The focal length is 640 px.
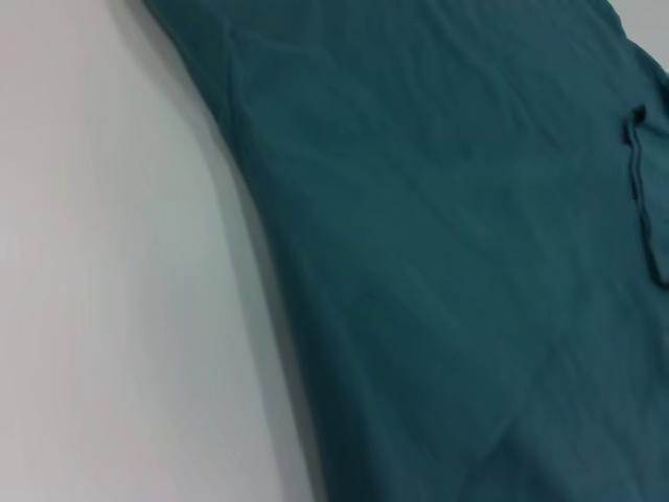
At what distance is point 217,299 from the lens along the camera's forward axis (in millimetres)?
225

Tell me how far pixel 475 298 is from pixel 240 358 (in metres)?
0.121

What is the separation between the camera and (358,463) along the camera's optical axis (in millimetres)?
217

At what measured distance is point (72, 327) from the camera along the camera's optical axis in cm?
19.3

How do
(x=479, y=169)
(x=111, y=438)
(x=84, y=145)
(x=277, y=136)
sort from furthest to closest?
(x=479, y=169)
(x=277, y=136)
(x=84, y=145)
(x=111, y=438)

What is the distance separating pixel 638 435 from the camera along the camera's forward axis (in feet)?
0.985

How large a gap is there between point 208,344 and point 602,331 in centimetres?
21.6

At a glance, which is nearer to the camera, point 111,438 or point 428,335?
point 111,438

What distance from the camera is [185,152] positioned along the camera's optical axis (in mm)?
254

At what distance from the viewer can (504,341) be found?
0.284 meters

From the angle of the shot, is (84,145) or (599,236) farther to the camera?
(599,236)

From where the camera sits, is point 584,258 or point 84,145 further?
point 584,258

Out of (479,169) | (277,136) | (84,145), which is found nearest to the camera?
(84,145)

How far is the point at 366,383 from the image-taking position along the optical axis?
230 mm

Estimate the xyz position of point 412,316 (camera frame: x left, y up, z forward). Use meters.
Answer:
(-0.034, -0.025, 0.258)

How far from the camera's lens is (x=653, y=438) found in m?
0.305

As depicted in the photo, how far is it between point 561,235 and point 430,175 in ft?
0.296

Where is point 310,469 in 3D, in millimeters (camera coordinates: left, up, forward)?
(5, -69, 207)

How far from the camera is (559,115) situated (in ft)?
1.444

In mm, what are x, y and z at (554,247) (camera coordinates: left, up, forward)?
(-123, 4, 349)

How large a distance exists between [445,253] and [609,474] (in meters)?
0.117

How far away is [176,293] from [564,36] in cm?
44.6

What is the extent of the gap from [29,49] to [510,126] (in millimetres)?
271
